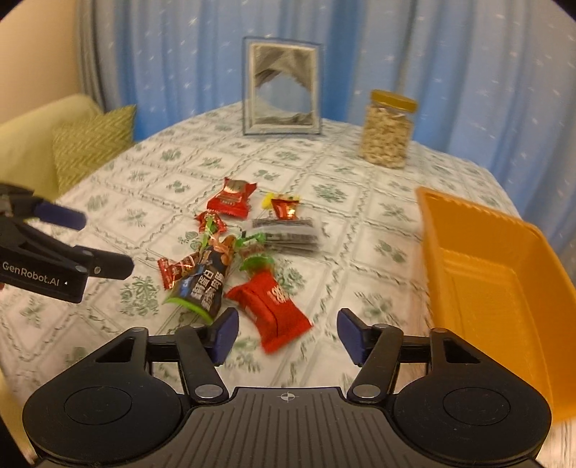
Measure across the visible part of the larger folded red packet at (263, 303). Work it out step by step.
Actual size ≈ 5.8 cm
Endpoints: (248, 281), (291, 342)
Size in the image = √((291 - 248)² + (342 - 281)²) = 75 px
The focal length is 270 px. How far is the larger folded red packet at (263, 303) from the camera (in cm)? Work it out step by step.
Depth = focal length × actual size / size in the image = 270 × 5.8 / 75 = 20.9 cm
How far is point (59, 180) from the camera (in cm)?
75.0
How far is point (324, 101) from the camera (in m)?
0.745
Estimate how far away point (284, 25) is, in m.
0.611
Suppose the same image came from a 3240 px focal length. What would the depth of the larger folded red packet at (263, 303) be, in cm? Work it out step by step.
Depth = focal length × actual size / size in the image = 3240 × 5.8 / 75 = 250.6 cm
